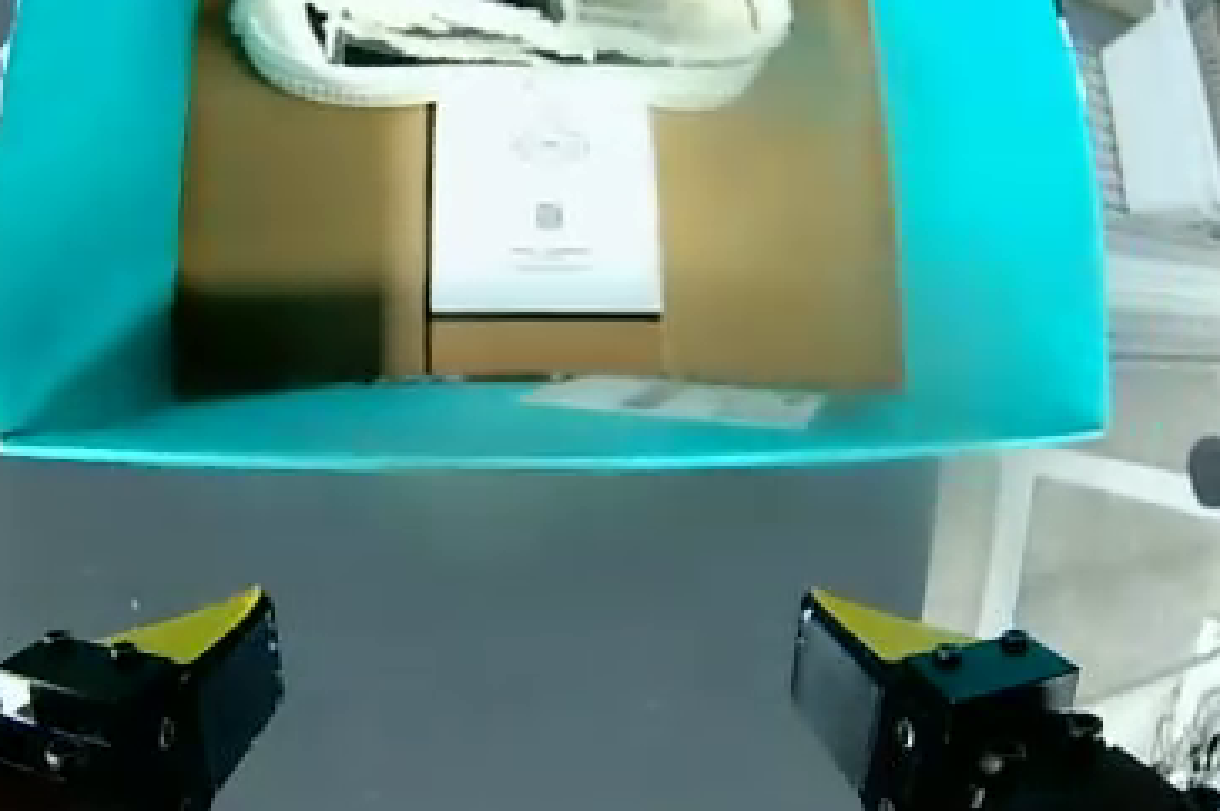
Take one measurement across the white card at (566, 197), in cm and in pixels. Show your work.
Physical span ≈ 10.9 cm
Opposite edges: (434, 197), (651, 197)
Apparent span = 651 - 434 = 217 px
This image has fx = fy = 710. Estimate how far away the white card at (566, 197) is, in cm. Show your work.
Depth = focal length × physical span / apparent span = 710 × 10.9 / 217 = 35.7 cm
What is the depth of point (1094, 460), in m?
1.01
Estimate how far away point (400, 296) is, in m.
0.34
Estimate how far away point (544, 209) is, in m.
0.35
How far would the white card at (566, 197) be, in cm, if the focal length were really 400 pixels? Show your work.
Depth = focal length × physical span / apparent span = 400 × 10.9 / 217 = 20.1 cm
